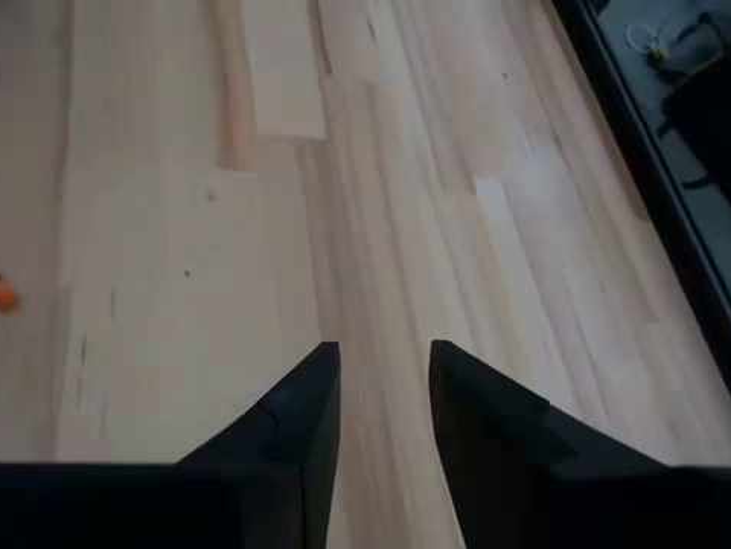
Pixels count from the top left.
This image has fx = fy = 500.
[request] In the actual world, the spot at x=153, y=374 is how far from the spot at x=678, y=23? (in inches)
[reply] approx. 126.0 in
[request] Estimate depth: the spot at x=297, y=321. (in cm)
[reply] approx. 23.3 cm
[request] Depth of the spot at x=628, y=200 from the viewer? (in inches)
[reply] approx. 15.0 in
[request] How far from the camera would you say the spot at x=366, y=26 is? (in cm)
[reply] approx. 34.6 cm
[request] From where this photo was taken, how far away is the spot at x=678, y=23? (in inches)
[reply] approx. 102.1 in
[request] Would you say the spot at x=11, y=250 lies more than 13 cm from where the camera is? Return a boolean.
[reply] true
